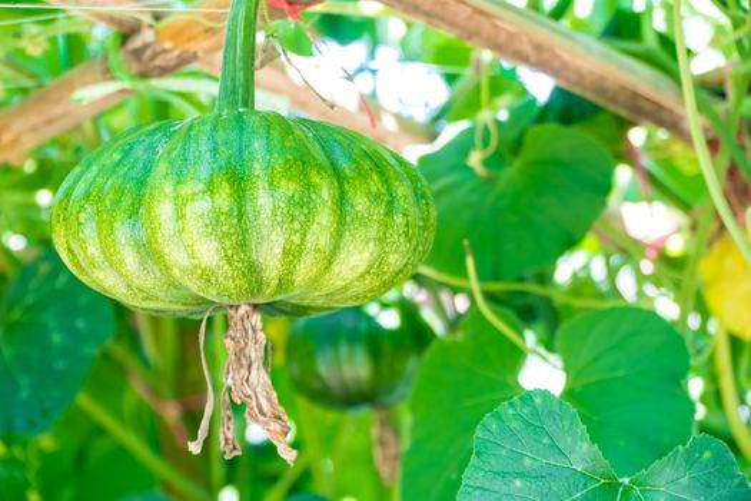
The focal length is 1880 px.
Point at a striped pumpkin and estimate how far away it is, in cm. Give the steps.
Location: (243, 216)
Edge pixels: (52, 216), (432, 216)
Size in pixels = 432 - 52 = 380 px
Real size ≈ 23.6 cm
Distance = focal length · real size / size in pixels = 1880 · 23.6 / 380 = 116.8 cm
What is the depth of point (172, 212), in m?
1.143
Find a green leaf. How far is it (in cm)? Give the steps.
Location: (515, 198)
Edge pixels: (437, 231), (611, 161)
Size in pixels = √((611 - 437)² + (231 - 161)²) = 188 px
Real size ≈ 15.9 cm
Distance = focal length · real size / size in pixels = 1880 · 15.9 / 188 = 159.0 cm
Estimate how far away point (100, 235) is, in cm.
116.6
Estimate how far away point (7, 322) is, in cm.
175.1
